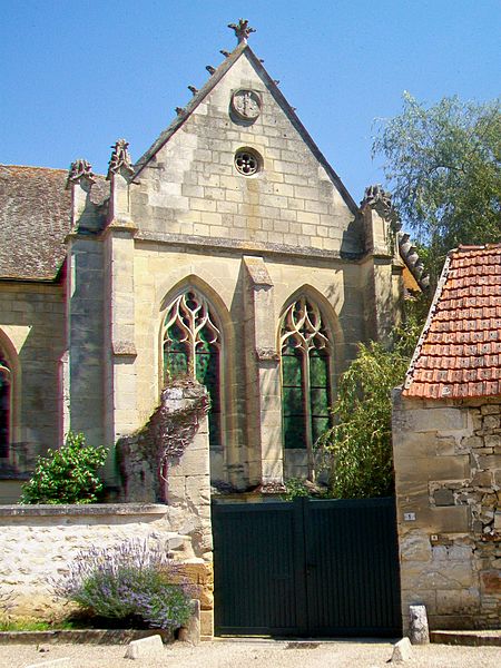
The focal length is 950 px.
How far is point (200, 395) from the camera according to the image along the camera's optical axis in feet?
42.4

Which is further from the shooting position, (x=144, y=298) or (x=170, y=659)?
(x=144, y=298)

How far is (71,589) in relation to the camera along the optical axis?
11.6m

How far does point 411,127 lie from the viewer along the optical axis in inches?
887

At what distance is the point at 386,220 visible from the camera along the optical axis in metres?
21.4

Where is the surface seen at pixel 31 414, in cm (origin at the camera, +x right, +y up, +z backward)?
(-476, -176, -2066)

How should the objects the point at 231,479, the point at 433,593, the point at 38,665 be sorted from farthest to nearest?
the point at 231,479 > the point at 433,593 > the point at 38,665

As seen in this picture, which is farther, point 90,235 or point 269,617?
point 90,235

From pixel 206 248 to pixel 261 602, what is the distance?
8.92m

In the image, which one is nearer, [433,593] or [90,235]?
[433,593]

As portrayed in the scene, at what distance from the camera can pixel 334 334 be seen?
68.7ft

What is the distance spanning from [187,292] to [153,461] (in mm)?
5669

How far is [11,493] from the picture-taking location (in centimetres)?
1972

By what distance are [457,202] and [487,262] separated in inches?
308

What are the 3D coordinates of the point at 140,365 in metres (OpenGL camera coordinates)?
(-2.18, -0.63, -18.86)

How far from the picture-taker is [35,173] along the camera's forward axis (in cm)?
2539

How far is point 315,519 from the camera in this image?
13047mm

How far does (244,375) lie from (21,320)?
533 centimetres

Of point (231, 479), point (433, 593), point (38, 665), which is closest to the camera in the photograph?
point (38, 665)

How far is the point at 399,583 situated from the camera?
1270cm

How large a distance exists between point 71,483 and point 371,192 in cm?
936

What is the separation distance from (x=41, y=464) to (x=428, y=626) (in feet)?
29.0

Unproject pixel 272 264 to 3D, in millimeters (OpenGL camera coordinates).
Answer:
(470, 1506, -20531)
